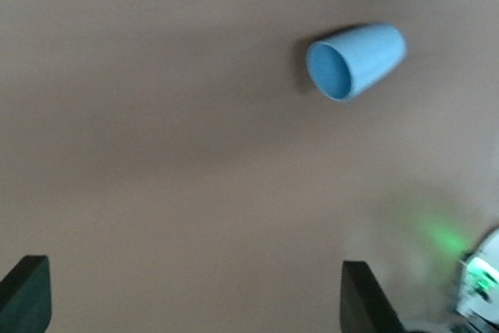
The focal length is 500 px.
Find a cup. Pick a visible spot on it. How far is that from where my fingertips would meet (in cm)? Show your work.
Where the fingertips would meet: at (196, 288), depth ≈ 16.4 cm
Cup: at (356, 59), depth ≈ 58.5 cm
Ahead = object depth - fingertip depth = 58.5 - 16.4 = 42.1 cm
Right of the fingertips ≈ 16.3 cm
Down from the fingertips ≈ -11.2 cm
Straight-line distance = sqrt(ahead^2 + right^2 + down^2) = sqrt(42.1^2 + 16.3^2 + (-11.2)^2) = 46.5 cm
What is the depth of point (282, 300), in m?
0.785
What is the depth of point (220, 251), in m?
0.683
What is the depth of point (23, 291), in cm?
13.2
